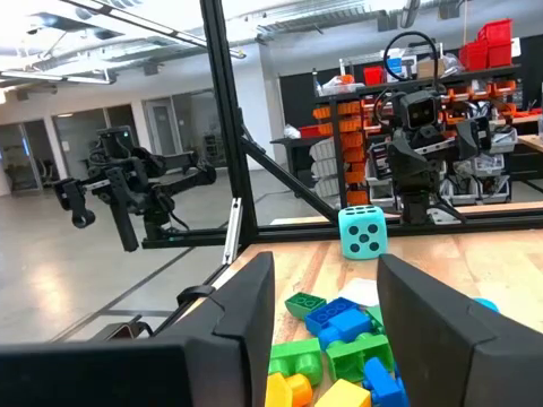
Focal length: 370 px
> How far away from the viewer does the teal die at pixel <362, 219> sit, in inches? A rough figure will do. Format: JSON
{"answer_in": 25}
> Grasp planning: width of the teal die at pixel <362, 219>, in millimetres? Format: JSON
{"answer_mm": 78}
